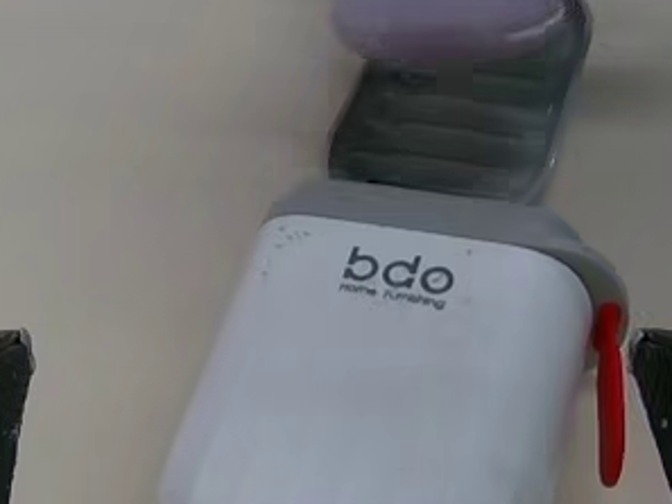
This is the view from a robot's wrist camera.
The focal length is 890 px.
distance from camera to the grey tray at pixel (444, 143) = 20.5 cm
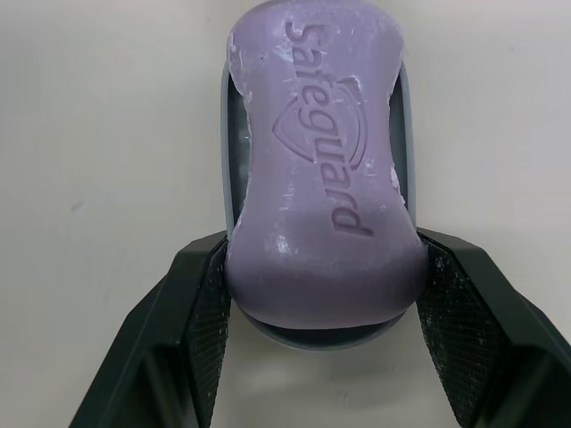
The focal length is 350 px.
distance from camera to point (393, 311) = 7.7 cm
